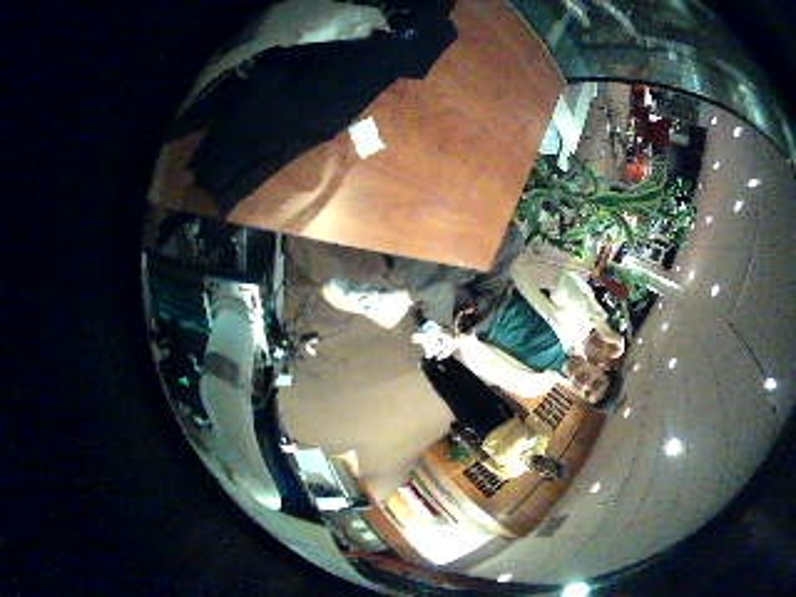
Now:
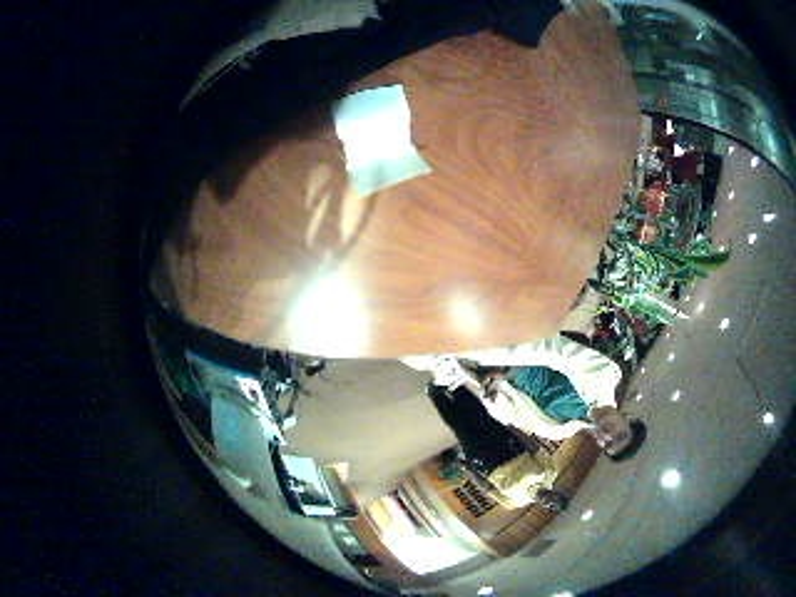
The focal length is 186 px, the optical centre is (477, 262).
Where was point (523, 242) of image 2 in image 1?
[414, 175]
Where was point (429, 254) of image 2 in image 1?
[351, 180]
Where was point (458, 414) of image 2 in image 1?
[452, 386]
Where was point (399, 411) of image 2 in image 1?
[398, 389]
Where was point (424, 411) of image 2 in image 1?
[422, 389]
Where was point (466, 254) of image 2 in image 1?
[373, 181]
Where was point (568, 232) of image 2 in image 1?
[461, 171]
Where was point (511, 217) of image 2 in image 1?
[399, 160]
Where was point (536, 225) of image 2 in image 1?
[422, 164]
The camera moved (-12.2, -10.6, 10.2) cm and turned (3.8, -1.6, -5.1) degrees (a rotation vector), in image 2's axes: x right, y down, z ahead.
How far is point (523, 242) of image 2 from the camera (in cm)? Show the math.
Same point in image 1: (414, 175)
Lens distortion: too large to triangulate
Depth by eye ≈ 17.2 cm
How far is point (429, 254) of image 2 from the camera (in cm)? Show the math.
Same point in image 1: (351, 180)
Lens distortion: too large to triangulate
Depth by eye ≈ 11.8 cm
